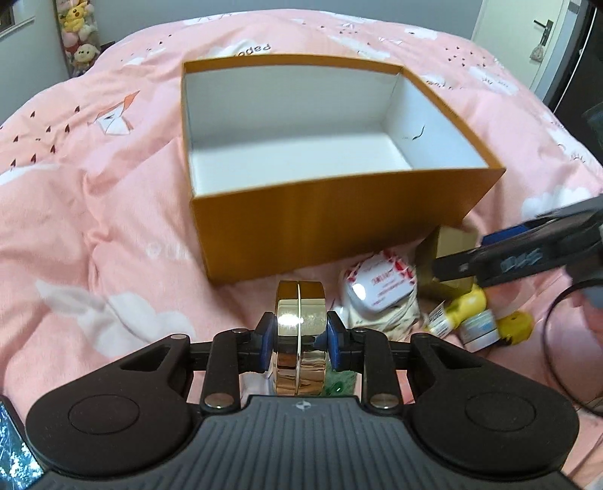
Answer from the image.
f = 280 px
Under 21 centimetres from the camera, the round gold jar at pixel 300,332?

Yes.

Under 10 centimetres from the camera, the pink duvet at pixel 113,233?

No.

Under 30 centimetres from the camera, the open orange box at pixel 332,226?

Yes.

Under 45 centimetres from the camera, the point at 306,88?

Yes.

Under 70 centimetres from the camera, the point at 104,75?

Yes.

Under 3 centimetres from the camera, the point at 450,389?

No.

